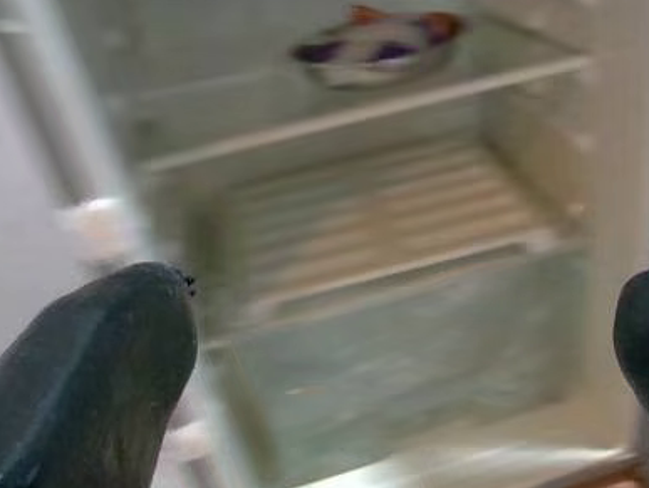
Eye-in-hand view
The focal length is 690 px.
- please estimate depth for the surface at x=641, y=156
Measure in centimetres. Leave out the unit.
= 53.1
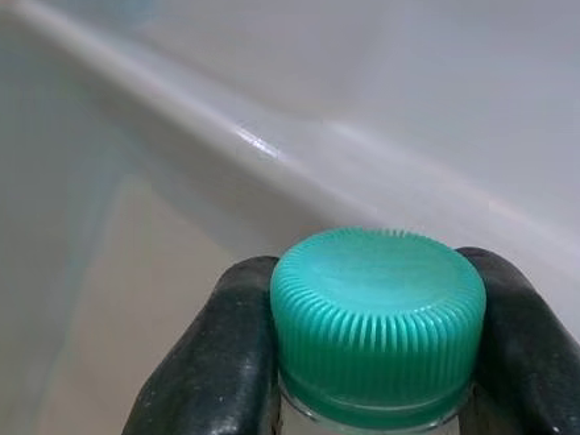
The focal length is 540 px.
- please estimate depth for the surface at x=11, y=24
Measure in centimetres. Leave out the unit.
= 22.5
